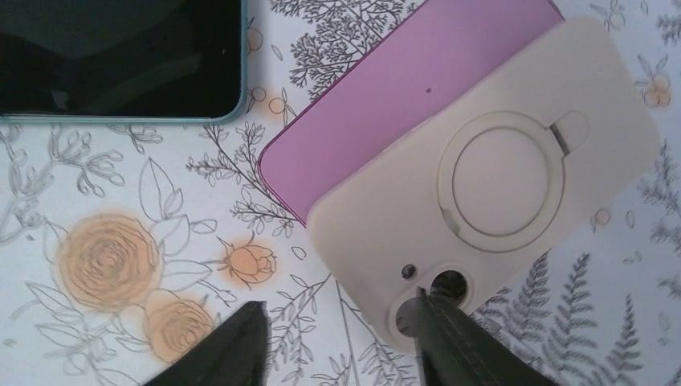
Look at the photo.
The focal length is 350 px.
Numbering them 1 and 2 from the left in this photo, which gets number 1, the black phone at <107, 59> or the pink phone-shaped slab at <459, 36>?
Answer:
the black phone
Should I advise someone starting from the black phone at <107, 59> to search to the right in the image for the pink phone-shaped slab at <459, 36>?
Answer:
yes
